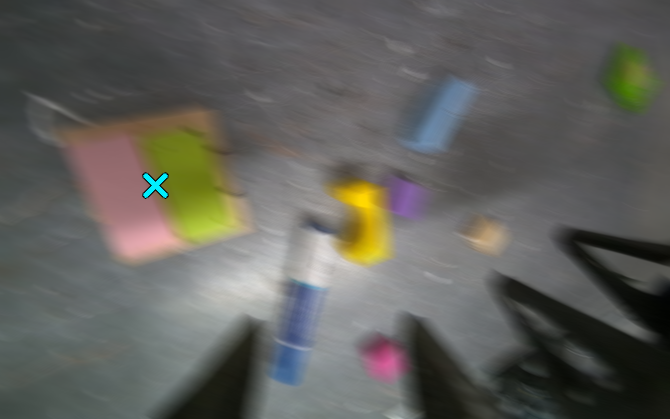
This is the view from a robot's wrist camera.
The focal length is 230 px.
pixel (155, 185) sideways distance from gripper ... 3.9 in left
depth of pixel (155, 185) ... 5.2 in
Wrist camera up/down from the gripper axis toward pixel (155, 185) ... Up
